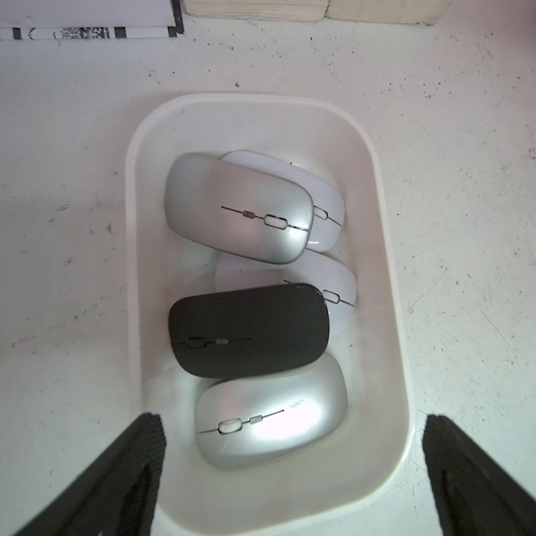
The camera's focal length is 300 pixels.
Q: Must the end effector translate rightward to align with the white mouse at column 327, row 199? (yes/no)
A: yes
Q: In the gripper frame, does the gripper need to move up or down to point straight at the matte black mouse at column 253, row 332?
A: down
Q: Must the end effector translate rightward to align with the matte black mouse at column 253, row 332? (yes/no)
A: no
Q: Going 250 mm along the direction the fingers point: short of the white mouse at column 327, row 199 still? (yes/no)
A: no
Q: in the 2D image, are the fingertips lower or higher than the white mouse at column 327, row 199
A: lower
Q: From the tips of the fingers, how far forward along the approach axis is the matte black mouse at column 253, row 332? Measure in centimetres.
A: 9.7 cm
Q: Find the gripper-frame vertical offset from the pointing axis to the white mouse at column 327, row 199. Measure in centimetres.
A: 2.2 cm up
